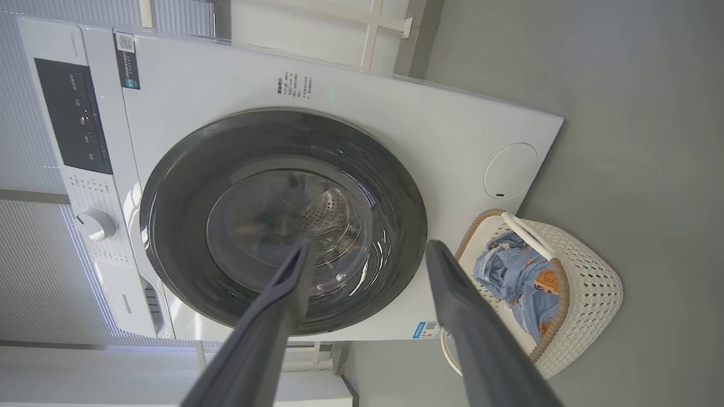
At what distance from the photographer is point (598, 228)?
39.1cm

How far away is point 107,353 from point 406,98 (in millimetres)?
2648

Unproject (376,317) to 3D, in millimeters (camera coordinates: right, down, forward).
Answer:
(34, 257, 622)

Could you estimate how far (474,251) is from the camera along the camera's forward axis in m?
0.52

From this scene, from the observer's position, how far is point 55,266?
1487 millimetres

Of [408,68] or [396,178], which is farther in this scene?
[408,68]

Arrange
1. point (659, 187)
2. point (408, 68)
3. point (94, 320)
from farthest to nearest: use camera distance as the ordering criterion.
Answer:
point (94, 320) > point (408, 68) > point (659, 187)

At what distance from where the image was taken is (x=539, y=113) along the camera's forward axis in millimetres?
431

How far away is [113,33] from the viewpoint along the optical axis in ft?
1.02

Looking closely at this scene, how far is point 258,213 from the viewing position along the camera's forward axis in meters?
0.49

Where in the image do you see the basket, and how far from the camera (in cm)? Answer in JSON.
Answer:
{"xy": [588, 294], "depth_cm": 31.9}

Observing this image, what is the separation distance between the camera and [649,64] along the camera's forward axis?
0.33 meters

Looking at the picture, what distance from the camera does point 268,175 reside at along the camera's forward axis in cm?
42.0

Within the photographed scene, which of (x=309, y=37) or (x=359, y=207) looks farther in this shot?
(x=309, y=37)

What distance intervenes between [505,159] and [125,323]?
2.677 feet

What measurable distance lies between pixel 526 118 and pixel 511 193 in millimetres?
137

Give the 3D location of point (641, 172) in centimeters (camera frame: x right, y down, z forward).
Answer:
(36.2, -4.1, 34.1)

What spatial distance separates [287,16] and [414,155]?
0.89 meters
